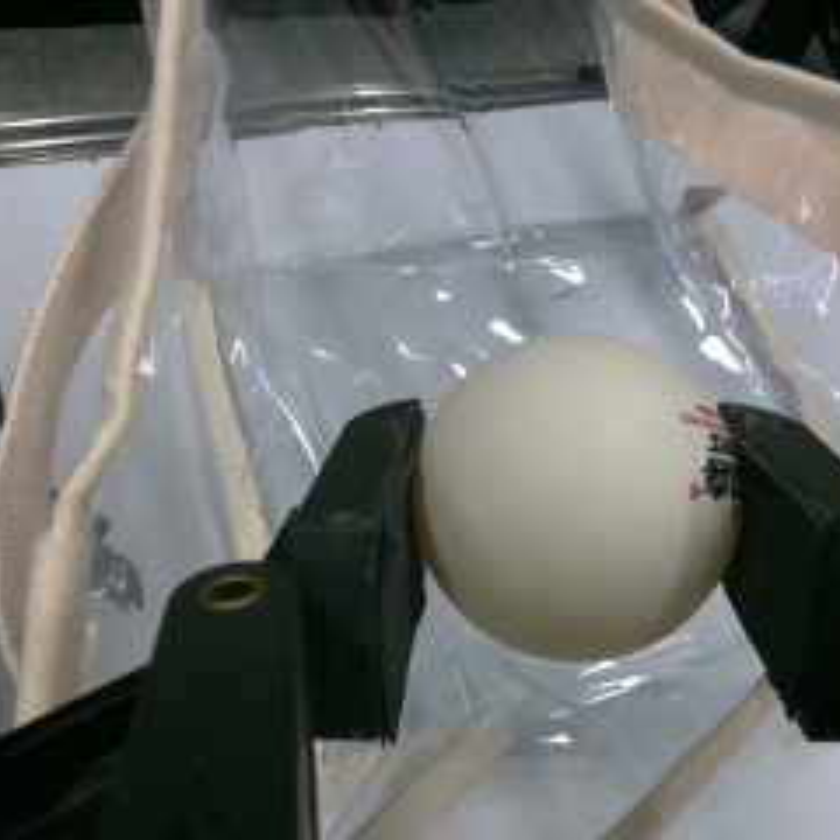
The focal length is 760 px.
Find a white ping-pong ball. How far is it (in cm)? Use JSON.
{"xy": [575, 498], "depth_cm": 8.2}
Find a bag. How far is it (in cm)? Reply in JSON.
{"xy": [390, 271], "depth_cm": 33.0}
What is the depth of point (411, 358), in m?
0.315
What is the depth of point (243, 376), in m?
0.294
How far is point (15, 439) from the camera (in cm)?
12.7
